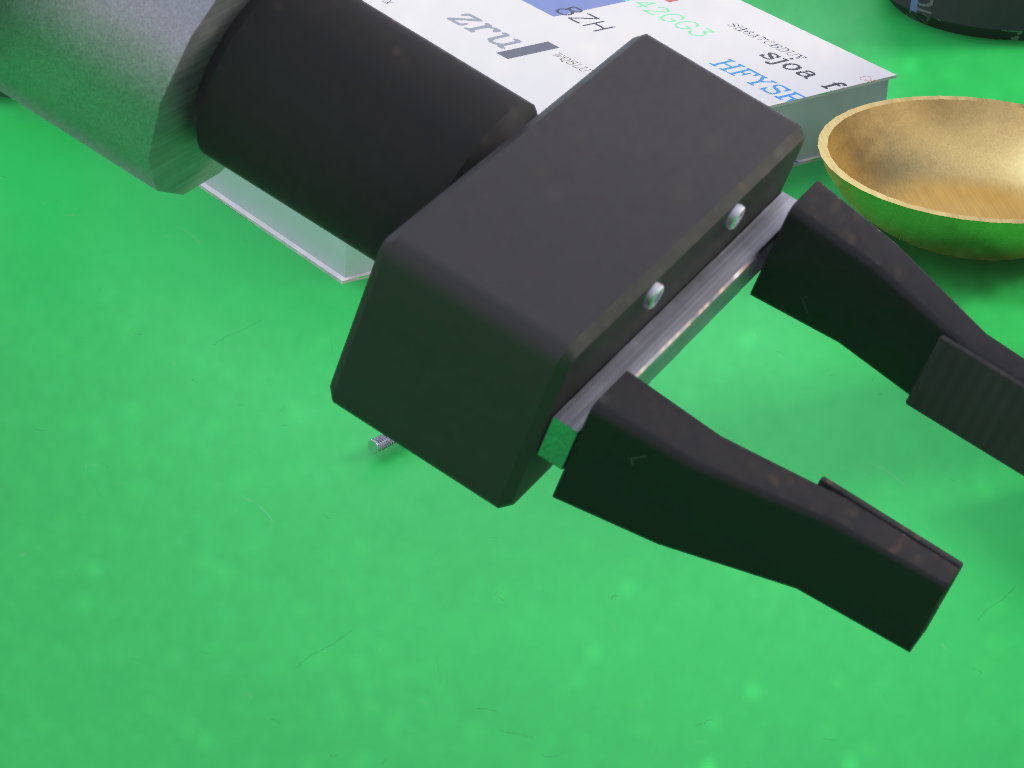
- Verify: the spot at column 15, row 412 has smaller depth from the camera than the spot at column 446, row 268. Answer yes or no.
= No
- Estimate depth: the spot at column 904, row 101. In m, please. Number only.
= 0.973
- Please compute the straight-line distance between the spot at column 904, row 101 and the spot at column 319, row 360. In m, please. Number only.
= 0.240
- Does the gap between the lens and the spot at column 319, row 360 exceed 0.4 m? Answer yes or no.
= Yes
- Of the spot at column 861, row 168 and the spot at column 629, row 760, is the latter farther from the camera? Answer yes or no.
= No
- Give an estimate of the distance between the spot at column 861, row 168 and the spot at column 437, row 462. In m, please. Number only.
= 0.460
